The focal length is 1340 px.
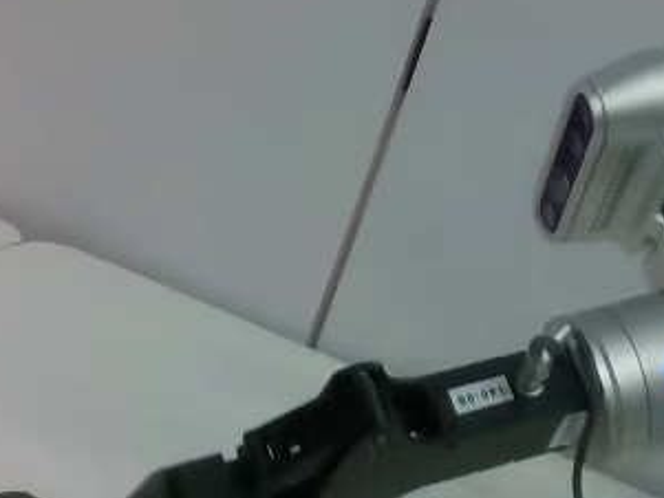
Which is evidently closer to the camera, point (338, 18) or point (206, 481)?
point (206, 481)

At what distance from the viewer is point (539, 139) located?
2.434 feet

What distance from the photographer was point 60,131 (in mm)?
826

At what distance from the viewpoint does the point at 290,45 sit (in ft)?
2.538

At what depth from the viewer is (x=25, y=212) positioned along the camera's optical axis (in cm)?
84.1

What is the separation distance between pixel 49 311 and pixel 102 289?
0.223ft

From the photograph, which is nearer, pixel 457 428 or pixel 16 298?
pixel 457 428

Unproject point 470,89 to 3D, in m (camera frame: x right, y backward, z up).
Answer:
(0.076, -0.748, 0.088)

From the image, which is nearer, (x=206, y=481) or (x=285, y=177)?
(x=206, y=481)

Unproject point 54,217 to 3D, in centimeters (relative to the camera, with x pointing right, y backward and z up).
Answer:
(-17.1, -83.7, 1.9)

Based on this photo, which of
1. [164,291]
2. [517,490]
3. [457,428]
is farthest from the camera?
[164,291]

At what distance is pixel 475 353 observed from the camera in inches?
30.49

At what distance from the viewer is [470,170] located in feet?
2.481

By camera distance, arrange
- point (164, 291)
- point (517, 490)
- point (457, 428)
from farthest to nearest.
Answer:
point (164, 291), point (517, 490), point (457, 428)

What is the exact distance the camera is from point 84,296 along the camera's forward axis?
750mm

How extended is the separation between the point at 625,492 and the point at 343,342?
0.186m

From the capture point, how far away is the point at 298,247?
2.606ft

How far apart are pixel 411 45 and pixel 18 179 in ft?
0.858

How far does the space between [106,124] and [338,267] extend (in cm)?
16.4

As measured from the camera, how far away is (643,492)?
75.0 cm

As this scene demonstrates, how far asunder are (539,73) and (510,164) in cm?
5.1

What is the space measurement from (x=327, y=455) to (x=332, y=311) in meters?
0.338

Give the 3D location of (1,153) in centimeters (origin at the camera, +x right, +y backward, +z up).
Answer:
(-20.3, -84.1, 5.8)
